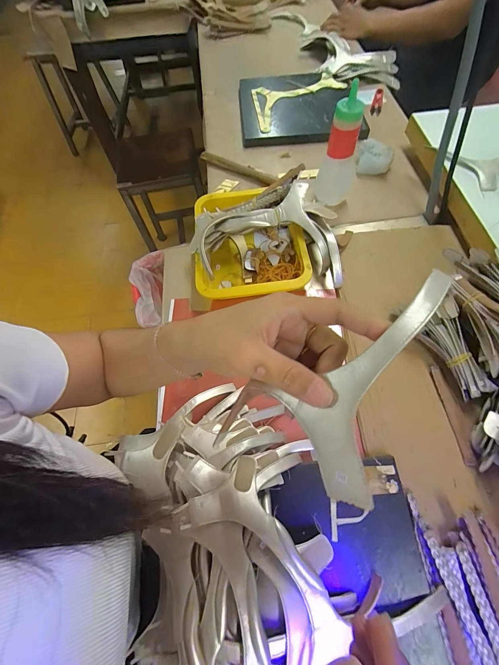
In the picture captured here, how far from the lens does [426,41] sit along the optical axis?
2.924 feet

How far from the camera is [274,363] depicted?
0.587ft

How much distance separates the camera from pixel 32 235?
4.980 feet

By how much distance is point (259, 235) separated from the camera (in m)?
0.589

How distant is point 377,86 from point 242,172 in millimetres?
510

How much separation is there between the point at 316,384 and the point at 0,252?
75.31 inches

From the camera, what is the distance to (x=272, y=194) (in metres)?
0.545

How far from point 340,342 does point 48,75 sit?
8.313 feet

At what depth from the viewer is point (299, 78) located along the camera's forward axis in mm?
822

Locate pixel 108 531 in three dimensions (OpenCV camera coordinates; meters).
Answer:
(-0.107, 0.151, 0.223)

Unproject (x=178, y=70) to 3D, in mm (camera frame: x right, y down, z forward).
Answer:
(-500, -1841, 2061)

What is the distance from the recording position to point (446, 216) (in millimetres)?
581

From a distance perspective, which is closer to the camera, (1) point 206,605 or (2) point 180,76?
(1) point 206,605

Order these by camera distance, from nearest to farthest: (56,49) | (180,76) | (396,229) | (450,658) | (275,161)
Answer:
1. (450,658)
2. (396,229)
3. (275,161)
4. (56,49)
5. (180,76)

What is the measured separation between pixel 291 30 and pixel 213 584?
4.941ft

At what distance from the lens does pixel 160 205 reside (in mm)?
1406

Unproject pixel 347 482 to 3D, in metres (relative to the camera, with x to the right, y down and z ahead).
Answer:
(0.056, 0.086, 0.168)

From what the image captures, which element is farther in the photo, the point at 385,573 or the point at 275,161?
the point at 275,161

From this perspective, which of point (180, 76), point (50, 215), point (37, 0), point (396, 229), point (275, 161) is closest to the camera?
point (396, 229)

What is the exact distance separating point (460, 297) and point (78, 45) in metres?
1.668

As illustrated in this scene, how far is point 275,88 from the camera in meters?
0.808

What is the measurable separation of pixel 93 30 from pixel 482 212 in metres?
1.543

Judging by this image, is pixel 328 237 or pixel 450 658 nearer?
pixel 450 658
